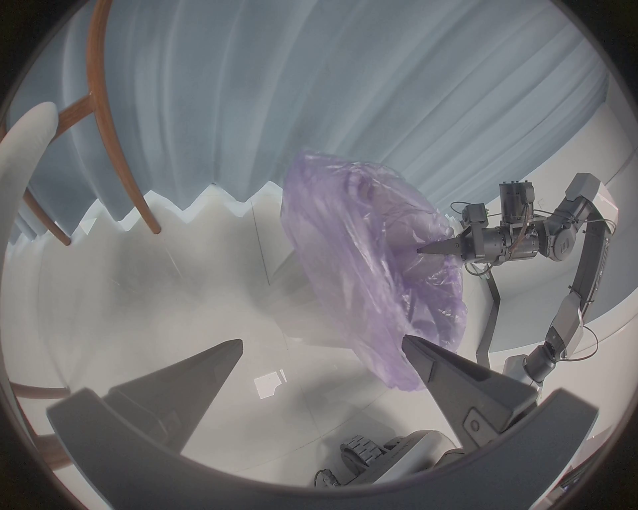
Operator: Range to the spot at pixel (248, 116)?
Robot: approximately 28.5 cm
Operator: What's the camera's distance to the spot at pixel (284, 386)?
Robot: approximately 37.1 cm
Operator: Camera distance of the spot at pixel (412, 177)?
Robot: approximately 68.8 cm
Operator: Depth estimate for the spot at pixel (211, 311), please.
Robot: approximately 38.0 cm
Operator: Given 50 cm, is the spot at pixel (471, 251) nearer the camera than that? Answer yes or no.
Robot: yes
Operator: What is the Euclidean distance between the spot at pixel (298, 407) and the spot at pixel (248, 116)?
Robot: approximately 69.7 cm
